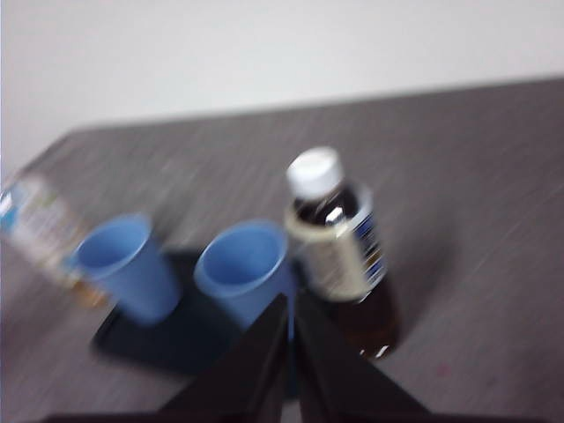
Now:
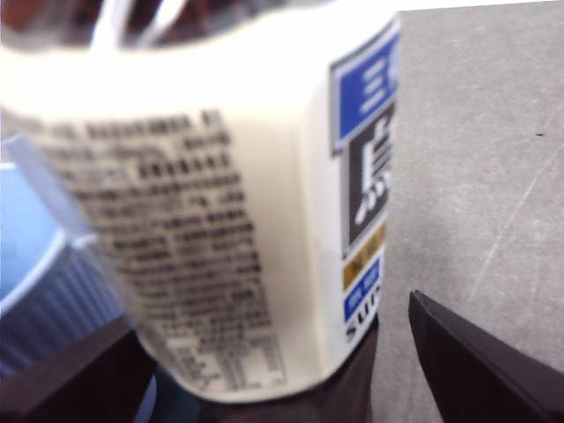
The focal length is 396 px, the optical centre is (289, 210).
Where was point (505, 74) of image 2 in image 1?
[531, 139]
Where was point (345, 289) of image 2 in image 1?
[364, 271]
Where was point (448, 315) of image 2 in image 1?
on the gripper
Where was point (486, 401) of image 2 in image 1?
on the gripper
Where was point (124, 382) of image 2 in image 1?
on the gripper
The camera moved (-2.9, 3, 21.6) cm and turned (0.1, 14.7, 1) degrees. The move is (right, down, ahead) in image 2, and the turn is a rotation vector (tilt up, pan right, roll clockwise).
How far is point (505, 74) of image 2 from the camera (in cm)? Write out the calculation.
Same point in image 1: (531, 139)
Lens distortion: small
Corrected for the turn = (531, 139) rotated by (-0.1, -14.7, -1) degrees = (407, 144)
Disparity in x = 407 - 505 = -98 px
Pixels from centre = 407 - 289 = 118 px
Depth = (focal length * move right - pixels from centre * move ahead) / disparity = (396 * (-2.9) - 118 * 21.6) / (-98) = (-1148.4 - 2548.8) / (-98) = -3697.2 / (-98) = 37.7 cm
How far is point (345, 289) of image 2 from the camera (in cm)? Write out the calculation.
Same point in image 1: (364, 271)
Lens distortion: small
Corrected for the turn = (364, 271) rotated by (-0.1, -14.7, -1) degrees = (263, 270)
Disparity in x = 263 - 345 = -82 px
Pixels from centre = 263 - 289 = -26 px
Depth = (focal length * move right - pixels from centre * move ahead) / disparity = (396 * (-2.9) - (-26) * 21.6) / (-82) = (-1148.4 - (-561.6)) / (-82) = -586.8 / (-82) = 7.2 cm
